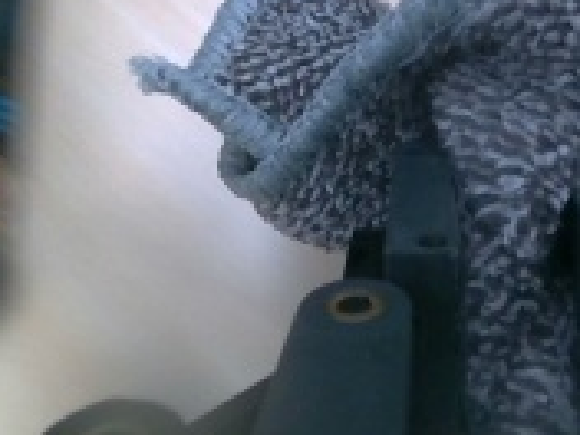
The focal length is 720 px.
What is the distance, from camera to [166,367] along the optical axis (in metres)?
0.137

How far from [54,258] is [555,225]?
0.331 feet

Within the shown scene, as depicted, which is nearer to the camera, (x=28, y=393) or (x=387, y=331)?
(x=387, y=331)

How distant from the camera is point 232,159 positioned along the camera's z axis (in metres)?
0.118

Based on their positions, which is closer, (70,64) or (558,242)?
(558,242)

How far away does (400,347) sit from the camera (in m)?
0.064

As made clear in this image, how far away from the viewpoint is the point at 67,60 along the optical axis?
171 mm

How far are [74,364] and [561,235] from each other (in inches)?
3.64

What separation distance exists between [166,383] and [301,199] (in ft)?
0.164

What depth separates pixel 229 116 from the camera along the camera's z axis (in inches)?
4.32

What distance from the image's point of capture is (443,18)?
0.294 ft

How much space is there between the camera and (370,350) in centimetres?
6.4

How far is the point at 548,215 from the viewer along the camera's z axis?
0.274 ft

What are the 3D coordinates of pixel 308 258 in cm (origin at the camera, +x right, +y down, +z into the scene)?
(0.4, 0.8, 14.1)

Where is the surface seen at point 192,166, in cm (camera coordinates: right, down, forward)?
(-1.9, -1.1, 15.4)

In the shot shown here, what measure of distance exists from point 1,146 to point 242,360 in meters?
0.070

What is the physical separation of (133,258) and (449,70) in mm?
79

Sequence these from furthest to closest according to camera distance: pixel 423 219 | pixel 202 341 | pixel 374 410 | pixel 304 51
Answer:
pixel 202 341
pixel 304 51
pixel 423 219
pixel 374 410

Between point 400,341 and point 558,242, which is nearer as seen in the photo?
point 400,341

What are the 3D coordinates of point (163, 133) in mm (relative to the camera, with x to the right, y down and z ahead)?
(-26, -18, 159)

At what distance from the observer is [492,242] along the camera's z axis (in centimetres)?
8.3

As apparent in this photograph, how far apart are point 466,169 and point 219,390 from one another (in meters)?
0.068

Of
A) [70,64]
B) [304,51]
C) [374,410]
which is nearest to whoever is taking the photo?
[374,410]
